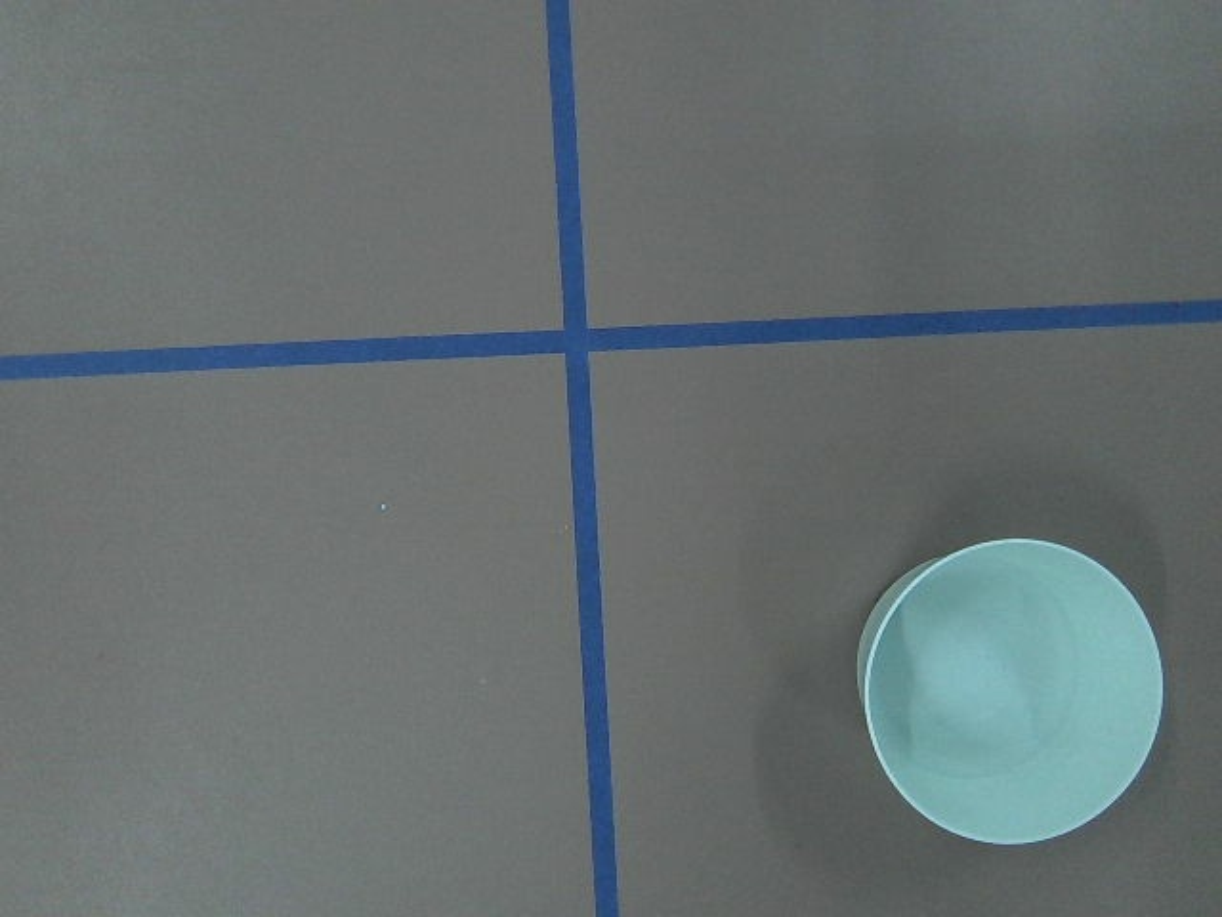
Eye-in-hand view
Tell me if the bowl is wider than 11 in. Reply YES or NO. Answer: NO.
